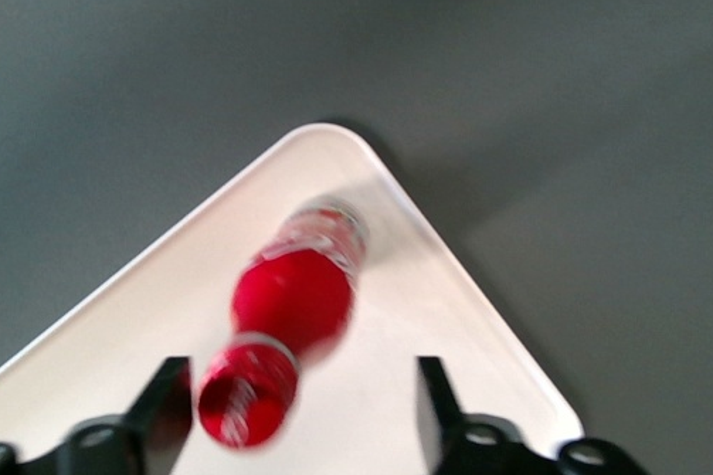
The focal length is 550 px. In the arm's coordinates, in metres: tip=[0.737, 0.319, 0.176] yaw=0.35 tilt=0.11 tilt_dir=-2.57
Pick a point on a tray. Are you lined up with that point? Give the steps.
Tray: pixel (342, 467)
Going straight down, the gripper lands at: (296, 379)
Error right in the picture ≈ -0.005 m (as if seen from straight overhead; perspective puts the point's pixel right of the landing spot)
Error up in the picture ≈ -0.155 m
Picture right, in the arm's axes = (cos(yaw), sin(yaw)) = (cos(0.35), sin(0.35)) = (0.939, 0.343)
Picture up, in the arm's axes = (-sin(yaw), cos(yaw)) = (-0.343, 0.939)
Move = error right * picture right + error up * picture up = -0.005 * (0.939, 0.343) + (-0.155) * (-0.343, 0.939) = (0.048, -0.147) m
Target = tip + move = (0.737, 0.319) + (0.048, -0.147) = (0.785, 0.172) m
Length of the move = sqrt(0.048^2 + (-0.147)^2) = 0.155 m
Lined up (within 0.02 m)? 0.155 >= 0.02, so no
